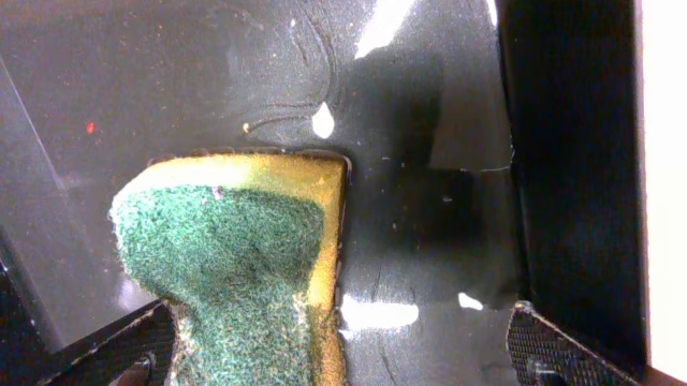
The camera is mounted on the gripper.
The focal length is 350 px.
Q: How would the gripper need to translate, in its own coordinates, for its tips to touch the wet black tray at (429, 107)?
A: 2.4 centimeters right, 5.3 centimeters up, 2.4 centimeters forward
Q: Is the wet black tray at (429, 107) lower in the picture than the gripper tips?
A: no
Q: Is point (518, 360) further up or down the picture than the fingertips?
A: down
